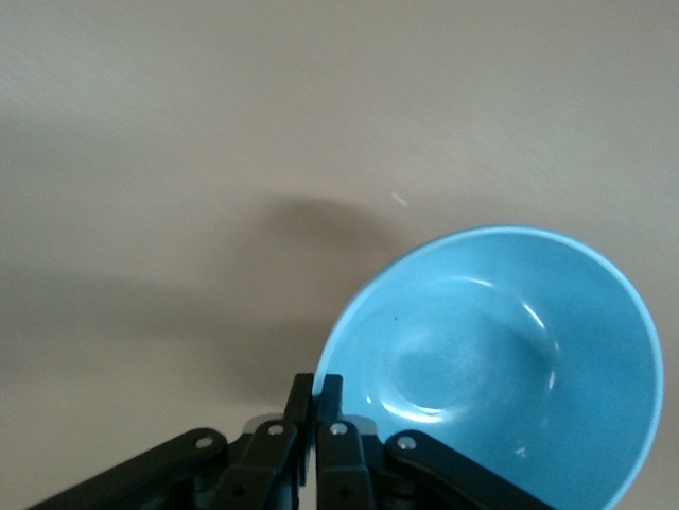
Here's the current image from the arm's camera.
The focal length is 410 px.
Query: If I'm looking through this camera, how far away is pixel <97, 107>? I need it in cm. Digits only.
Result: 20.7
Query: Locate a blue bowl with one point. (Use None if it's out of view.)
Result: <499, 362>
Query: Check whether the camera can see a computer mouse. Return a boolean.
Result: false
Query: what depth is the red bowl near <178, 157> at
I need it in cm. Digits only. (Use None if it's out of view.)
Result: None
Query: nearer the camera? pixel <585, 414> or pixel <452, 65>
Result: pixel <585, 414>
